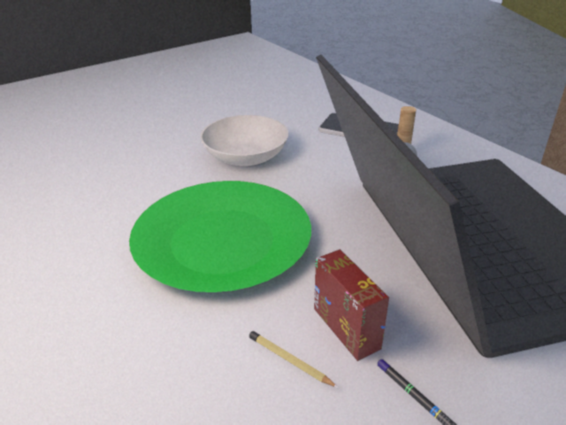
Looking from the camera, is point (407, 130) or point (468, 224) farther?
point (407, 130)

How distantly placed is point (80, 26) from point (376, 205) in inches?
31.51

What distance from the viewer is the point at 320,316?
0.545 m

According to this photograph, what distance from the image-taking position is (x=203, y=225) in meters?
0.674

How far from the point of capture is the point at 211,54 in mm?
1227

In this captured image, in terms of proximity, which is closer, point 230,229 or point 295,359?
point 295,359

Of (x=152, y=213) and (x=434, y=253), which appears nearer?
(x=434, y=253)

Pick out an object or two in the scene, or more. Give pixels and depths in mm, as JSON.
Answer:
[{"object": "plate", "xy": [220, 235], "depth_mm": 655}, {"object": "bowl", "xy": [244, 139], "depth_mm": 859}, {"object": "box", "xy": [350, 304], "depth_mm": 476}, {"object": "cylinder", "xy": [407, 123], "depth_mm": 781}]

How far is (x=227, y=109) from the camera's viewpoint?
974 millimetres

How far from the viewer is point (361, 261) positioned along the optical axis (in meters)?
0.618

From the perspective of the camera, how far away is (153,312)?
55.6 cm

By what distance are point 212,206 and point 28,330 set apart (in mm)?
269

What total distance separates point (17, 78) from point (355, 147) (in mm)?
816

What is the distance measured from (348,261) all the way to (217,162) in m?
0.370

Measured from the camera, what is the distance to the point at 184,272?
0.595 m

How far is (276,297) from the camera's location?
0.572 metres

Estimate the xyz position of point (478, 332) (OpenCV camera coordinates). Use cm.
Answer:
(17.7, 10.9, 47.1)

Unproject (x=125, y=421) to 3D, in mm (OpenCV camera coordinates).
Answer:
(-137, 181, 451)
